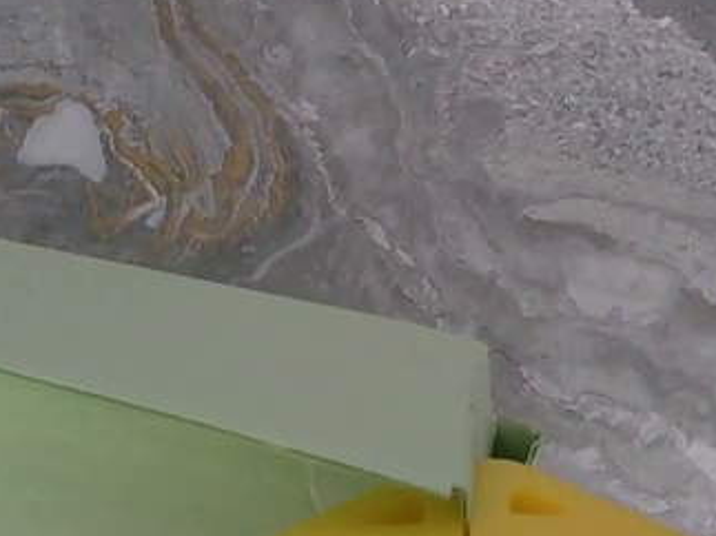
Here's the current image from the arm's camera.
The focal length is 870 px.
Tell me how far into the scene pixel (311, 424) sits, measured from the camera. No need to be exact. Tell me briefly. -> Depth: 0.09 m.
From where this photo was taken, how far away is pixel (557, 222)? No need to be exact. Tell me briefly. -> Close to 0.19 m.
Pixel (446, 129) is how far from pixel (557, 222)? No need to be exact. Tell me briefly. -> That's roughly 0.03 m.
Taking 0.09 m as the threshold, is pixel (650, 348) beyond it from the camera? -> yes
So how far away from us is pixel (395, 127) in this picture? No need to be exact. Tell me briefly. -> The camera is 0.20 m from pixel (395, 127).
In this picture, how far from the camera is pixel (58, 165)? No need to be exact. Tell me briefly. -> It's roughly 0.21 m from the lens.
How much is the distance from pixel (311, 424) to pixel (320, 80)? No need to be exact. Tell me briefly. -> They're about 0.13 m apart.
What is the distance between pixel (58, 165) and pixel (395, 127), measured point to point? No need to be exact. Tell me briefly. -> About 0.08 m, straight-line.
